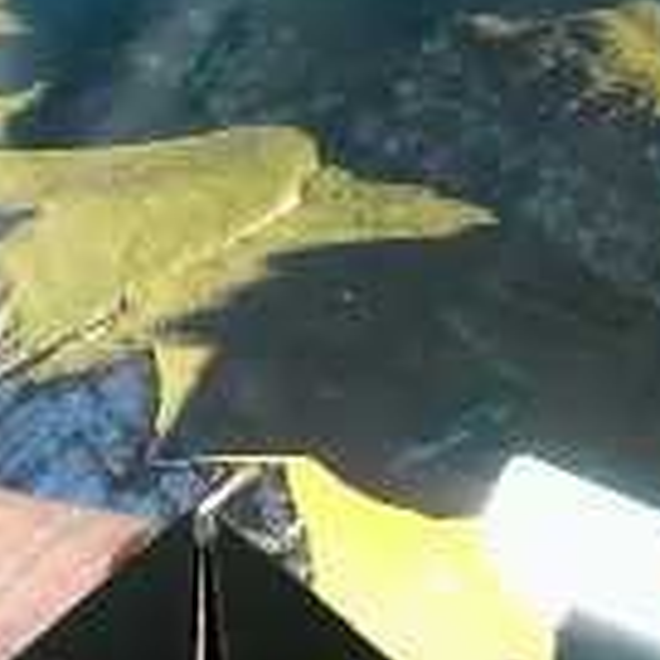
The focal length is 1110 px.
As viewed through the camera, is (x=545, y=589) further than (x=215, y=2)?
No

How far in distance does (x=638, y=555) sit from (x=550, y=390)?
0.298 feet

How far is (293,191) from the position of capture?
63.9cm

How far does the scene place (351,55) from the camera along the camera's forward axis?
68.5cm

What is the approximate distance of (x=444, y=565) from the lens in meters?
0.527

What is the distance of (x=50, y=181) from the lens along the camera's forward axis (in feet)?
2.147

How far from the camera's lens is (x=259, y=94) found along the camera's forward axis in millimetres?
676

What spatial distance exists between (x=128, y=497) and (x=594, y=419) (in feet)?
0.762

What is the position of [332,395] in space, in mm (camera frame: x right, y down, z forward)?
(1, 34, 573)

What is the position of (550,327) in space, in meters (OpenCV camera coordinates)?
(0.111, -0.001, 0.585)

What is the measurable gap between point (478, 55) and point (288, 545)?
0.318 metres

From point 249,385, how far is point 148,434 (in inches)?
2.32

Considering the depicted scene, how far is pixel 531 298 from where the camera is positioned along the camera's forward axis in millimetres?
595

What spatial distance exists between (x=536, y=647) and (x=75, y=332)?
28.8 centimetres

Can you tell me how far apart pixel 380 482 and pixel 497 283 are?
128 mm

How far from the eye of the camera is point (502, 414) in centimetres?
56.3

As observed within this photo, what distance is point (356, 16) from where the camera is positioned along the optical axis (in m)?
0.698

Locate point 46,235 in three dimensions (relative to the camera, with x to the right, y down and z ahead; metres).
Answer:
(-0.164, -0.055, 0.635)

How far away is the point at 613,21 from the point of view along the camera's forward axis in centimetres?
68.4
